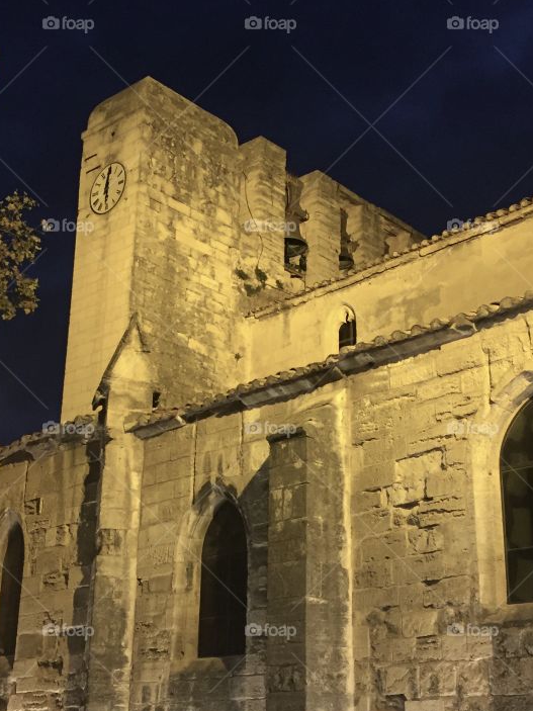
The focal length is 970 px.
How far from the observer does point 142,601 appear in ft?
40.5

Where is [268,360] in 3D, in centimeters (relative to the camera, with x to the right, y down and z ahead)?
(3, 8, 1610)

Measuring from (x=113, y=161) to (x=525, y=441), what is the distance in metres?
9.10

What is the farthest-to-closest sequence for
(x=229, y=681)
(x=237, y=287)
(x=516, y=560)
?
1. (x=237, y=287)
2. (x=229, y=681)
3. (x=516, y=560)

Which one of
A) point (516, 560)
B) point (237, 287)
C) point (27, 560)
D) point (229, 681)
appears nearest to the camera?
point (516, 560)

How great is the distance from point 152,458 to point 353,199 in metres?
7.82

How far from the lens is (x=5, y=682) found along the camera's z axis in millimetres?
13341

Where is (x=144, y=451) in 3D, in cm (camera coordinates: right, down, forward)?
(-166, 130, 1304)

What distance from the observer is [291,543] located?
9932 mm

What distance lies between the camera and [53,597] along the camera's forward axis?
516 inches

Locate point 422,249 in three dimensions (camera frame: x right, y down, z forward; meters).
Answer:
(2.37, -1.62, 14.81)

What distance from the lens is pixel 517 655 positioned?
8.64m

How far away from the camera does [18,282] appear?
1010 cm

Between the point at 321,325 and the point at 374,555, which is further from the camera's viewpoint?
the point at 321,325

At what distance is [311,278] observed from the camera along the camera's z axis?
56.8 feet

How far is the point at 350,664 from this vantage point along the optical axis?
9.83m

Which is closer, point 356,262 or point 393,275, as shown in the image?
point 393,275

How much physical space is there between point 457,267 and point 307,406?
4455 millimetres

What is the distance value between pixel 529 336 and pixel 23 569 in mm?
8145

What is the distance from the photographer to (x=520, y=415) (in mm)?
9629

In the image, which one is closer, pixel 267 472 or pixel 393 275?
pixel 267 472

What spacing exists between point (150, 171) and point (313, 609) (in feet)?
27.3

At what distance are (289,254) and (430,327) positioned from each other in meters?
8.00
